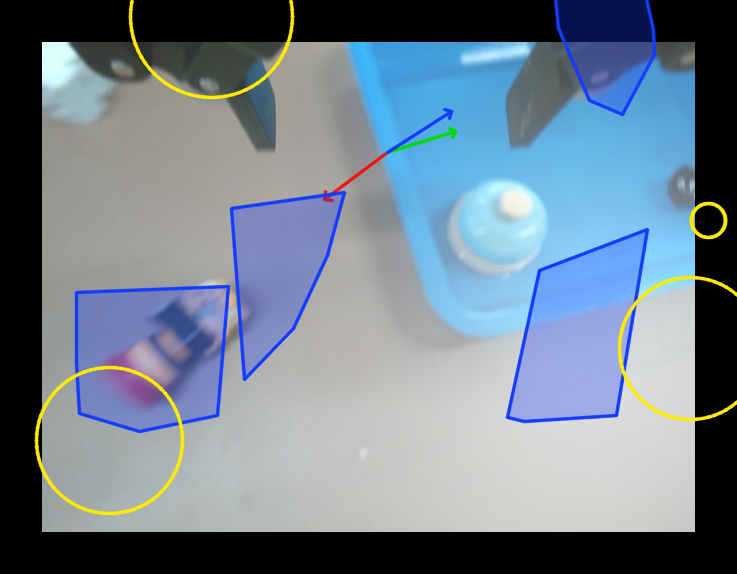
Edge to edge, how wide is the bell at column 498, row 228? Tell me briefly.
Looks like 6.3 centimetres.
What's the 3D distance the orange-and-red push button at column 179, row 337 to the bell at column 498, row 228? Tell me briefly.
20.1 centimetres or so.
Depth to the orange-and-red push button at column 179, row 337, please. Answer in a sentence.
It's 22.2 centimetres away.
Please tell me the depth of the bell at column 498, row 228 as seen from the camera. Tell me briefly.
Roughly 24.8 centimetres.
